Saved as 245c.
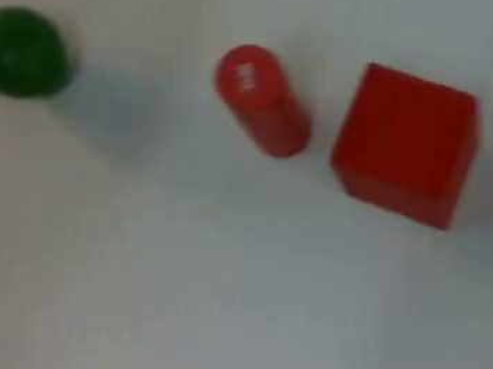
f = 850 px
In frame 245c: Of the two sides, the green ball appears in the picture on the left.
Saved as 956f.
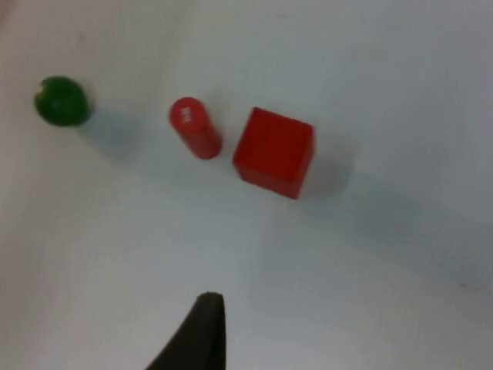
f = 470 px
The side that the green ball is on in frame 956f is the left.
